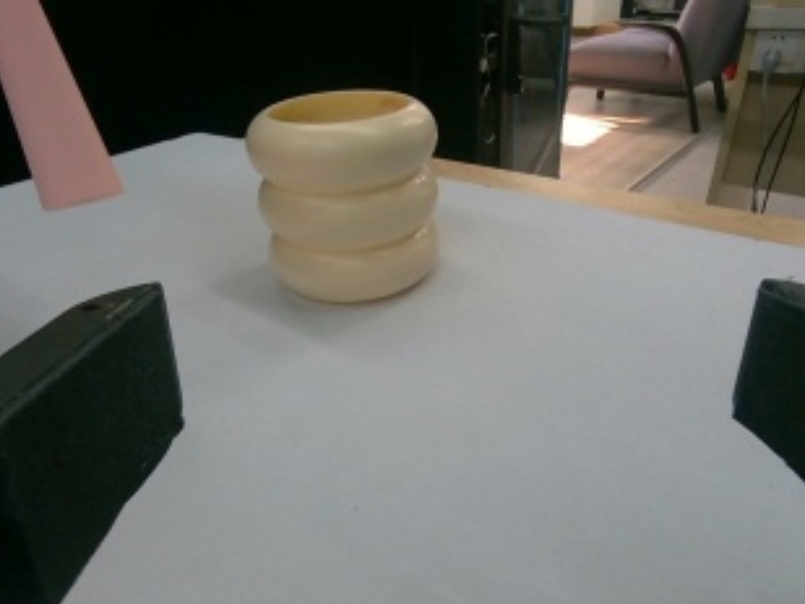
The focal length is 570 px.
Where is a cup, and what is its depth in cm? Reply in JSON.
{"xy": [345, 196], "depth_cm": 28.6}
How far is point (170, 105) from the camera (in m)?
0.951
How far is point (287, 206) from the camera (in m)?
0.294
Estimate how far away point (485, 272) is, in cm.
34.7
